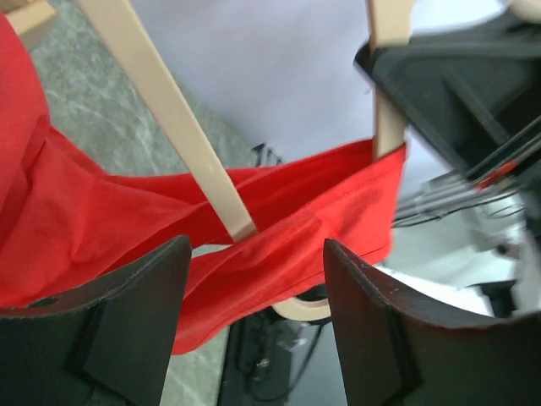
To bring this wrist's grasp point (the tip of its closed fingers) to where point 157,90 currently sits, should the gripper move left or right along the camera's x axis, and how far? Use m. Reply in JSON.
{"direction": "left", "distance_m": 0.038}

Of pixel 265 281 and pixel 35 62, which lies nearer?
pixel 265 281

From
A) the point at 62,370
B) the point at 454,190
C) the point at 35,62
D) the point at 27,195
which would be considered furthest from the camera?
the point at 454,190

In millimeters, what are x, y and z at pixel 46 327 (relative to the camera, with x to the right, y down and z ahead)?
(-37, 20, 55)

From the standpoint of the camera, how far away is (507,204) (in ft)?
2.05

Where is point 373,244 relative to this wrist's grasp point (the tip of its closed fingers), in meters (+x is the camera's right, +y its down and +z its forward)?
(0.068, 0.006, 0.049)

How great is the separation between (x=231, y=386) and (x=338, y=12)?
0.49 m

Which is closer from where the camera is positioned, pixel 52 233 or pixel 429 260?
pixel 52 233

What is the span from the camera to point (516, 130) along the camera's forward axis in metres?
0.15

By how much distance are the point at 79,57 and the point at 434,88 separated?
38.1cm

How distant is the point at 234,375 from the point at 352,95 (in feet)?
1.45

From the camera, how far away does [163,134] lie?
1.420ft

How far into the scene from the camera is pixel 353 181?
0.17 meters

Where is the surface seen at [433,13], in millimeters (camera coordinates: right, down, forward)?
(213, -249, 425)

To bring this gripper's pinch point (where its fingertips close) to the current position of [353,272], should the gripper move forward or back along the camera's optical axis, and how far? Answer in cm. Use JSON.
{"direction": "back", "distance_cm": 5.0}

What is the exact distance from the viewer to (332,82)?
1.696 feet

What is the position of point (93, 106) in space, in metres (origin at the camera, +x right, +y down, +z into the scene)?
(-0.194, -0.109, 0.362)

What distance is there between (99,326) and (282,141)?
578mm

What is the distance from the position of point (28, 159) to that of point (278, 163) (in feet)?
1.52

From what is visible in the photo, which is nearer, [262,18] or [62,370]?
[62,370]

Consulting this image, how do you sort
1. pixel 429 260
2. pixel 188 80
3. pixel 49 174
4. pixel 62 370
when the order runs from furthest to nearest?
pixel 429 260 → pixel 188 80 → pixel 49 174 → pixel 62 370

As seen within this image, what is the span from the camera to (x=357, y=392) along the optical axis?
9.0 centimetres

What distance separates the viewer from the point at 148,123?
41.9 centimetres

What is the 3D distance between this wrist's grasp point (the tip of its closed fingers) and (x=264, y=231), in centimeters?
2.7

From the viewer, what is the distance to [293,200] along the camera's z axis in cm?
18.5

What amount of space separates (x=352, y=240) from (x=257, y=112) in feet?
1.41

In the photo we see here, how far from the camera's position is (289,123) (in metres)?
0.59
